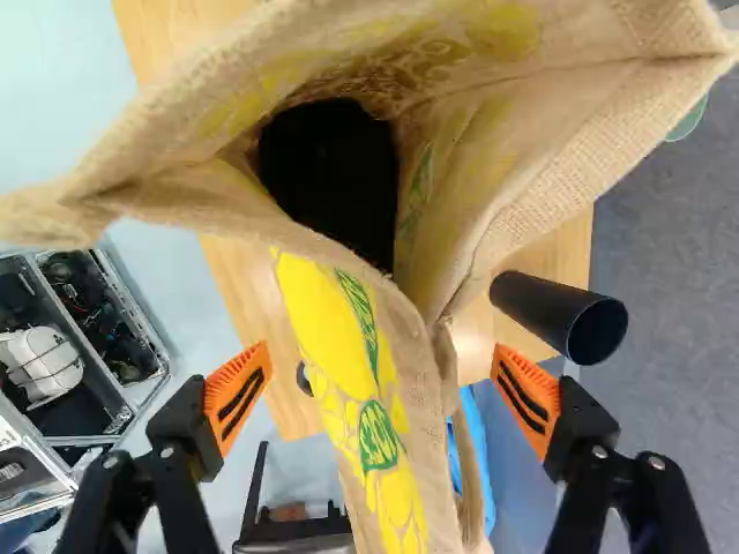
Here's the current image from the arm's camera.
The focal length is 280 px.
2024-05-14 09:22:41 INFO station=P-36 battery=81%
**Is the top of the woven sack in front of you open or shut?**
Open

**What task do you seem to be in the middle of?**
Packing or unpacking a burlap bag

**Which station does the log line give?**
P-36

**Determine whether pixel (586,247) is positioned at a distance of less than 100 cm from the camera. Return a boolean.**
true

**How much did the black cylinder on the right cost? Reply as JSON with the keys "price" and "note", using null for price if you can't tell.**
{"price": null, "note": "The price can't be told from the photo."}

